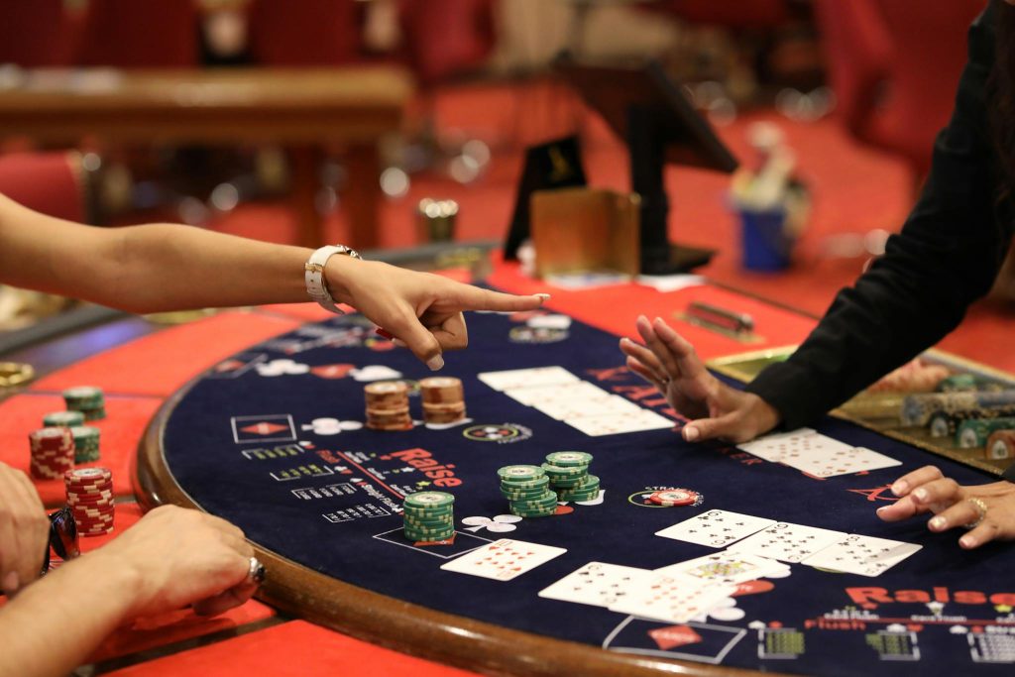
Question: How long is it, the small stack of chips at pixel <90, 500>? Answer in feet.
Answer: 0.2 feet end to end.

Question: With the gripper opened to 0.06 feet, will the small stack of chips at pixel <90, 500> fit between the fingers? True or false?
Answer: false

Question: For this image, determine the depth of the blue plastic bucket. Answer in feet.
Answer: Looks like 14.5 feet.

